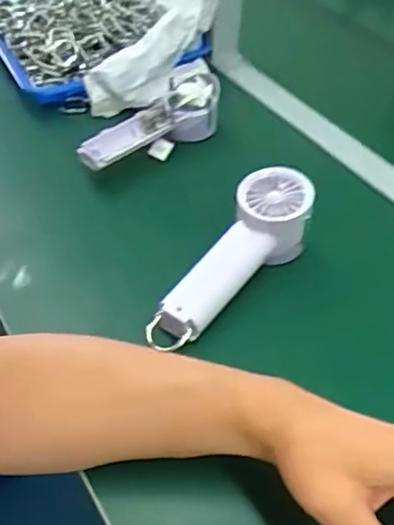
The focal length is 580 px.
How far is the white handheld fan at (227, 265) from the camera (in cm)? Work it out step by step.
Opposite edges: (294, 168), (172, 352)
Actual size ≈ 18.9 cm
Size in pixels = √((294 − 172)² + (352 − 168)²) = 221 px
Depth = focal length × actual size ÷ size in pixels = 580 × 18.9 ÷ 221 = 49.6 cm
